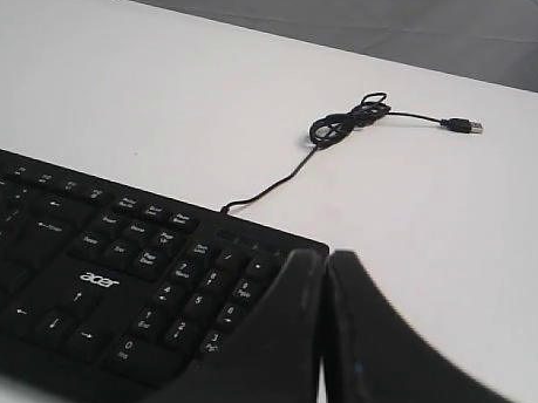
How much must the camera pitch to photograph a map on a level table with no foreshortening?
51 degrees
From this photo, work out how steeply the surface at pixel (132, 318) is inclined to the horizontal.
5 degrees
